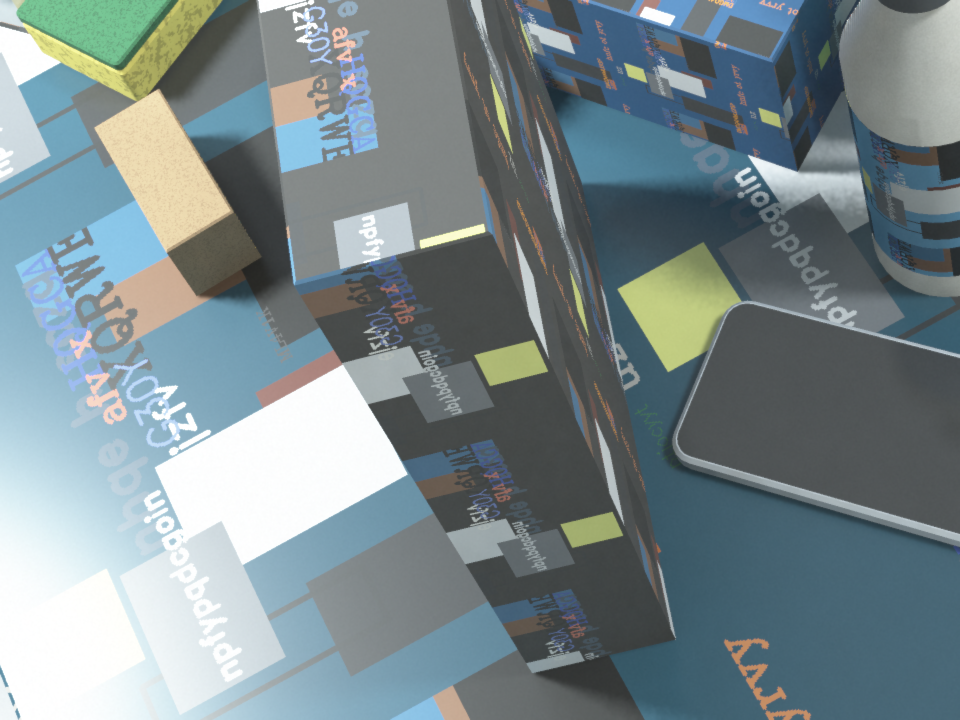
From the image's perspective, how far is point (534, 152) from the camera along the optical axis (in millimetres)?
774

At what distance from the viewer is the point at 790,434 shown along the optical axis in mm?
864

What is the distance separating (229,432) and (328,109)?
0.314 metres

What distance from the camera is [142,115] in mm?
961

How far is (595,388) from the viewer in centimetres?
78.0

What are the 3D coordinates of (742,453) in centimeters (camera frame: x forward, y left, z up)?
(86.5, -9.3, -3.3)

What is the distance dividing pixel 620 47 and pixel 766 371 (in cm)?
13.4

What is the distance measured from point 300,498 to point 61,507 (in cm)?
9.5

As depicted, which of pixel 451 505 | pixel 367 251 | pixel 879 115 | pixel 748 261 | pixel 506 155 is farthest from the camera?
pixel 748 261

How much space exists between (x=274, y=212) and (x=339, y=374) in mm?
81

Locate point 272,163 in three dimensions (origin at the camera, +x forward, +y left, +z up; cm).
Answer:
(98.1, 8.3, 7.9)

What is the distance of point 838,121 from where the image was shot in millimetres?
928

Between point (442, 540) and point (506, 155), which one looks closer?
point (506, 155)

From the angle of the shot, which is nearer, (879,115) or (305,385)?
(879,115)

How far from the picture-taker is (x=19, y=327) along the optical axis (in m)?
0.973

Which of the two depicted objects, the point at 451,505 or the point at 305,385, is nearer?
the point at 451,505

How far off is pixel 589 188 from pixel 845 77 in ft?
0.548

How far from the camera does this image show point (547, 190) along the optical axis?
786 mm

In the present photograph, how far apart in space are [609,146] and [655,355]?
9.5 cm

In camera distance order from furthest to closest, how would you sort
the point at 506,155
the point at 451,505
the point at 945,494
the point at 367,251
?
the point at 945,494, the point at 451,505, the point at 506,155, the point at 367,251

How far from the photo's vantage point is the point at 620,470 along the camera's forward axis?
2.611ft

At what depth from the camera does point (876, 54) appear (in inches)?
30.51

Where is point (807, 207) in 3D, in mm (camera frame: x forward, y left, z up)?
(914, -123, 57)
